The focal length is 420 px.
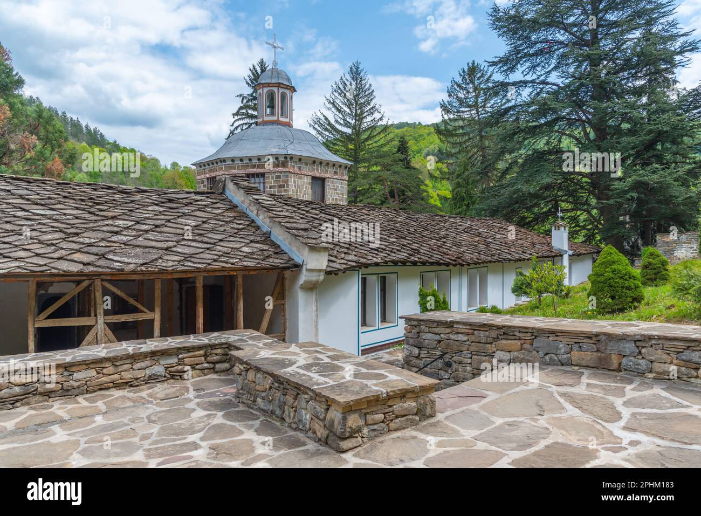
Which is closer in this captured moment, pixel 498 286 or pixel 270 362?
pixel 270 362

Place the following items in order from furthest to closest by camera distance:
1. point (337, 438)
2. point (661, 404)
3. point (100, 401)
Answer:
point (100, 401)
point (661, 404)
point (337, 438)

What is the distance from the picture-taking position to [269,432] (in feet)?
13.1

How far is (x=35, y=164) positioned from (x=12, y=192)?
1639cm

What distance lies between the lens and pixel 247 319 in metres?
11.4

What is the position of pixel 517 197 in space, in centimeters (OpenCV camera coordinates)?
(945, -342, 2386)

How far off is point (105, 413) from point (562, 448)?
185 inches

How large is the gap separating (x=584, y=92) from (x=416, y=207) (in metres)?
13.0

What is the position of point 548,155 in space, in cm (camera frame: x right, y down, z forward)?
(1158, -602, 2462)

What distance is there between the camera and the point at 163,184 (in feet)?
193

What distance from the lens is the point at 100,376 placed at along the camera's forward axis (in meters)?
5.46

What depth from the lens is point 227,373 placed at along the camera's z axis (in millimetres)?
6336

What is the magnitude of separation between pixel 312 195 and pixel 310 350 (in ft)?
54.4

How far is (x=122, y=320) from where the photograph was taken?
772cm

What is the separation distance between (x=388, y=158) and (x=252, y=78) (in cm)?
1488

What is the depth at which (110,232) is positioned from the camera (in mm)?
8297

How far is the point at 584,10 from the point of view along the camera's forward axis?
23.4m

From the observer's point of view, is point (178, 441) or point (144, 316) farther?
point (144, 316)

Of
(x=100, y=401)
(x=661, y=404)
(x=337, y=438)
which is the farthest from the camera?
(x=100, y=401)

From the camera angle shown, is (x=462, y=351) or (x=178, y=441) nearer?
(x=178, y=441)

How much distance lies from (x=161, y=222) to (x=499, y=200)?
65.1 ft

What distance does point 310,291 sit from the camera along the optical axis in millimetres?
9234

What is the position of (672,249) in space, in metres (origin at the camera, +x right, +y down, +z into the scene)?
(14.89, -0.40, 19.47)
